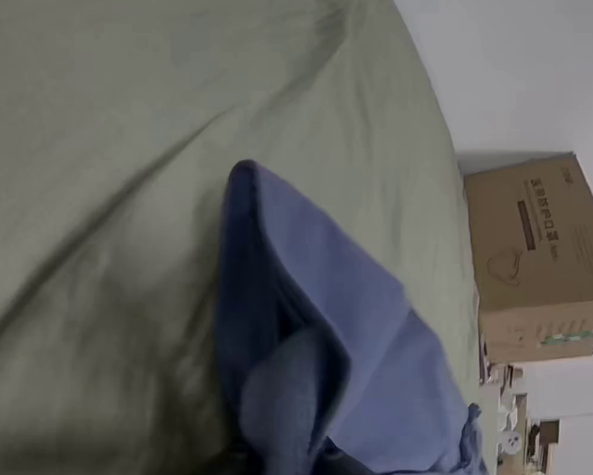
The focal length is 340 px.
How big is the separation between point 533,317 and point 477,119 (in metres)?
0.683

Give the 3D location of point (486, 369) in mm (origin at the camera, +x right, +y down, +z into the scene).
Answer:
(585, 381, 880)

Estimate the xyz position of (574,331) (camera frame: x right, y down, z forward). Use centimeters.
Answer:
(94.0, 27.7, 86.9)

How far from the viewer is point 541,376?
2.410 metres

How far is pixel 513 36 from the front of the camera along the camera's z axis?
30.67 inches

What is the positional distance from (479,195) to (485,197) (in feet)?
0.087

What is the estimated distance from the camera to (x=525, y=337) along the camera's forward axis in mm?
973

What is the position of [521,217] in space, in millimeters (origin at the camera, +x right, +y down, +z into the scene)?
(774, -92, 1019)

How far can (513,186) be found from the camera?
1109 mm

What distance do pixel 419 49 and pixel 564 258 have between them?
0.771m

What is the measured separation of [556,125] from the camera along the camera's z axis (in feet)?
3.147

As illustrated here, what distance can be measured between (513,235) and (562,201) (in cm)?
23.7

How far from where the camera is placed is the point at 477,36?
2.691 ft

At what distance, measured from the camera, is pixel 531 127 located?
1.008 meters

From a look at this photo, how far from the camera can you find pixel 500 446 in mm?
739

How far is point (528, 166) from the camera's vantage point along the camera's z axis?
1121 millimetres
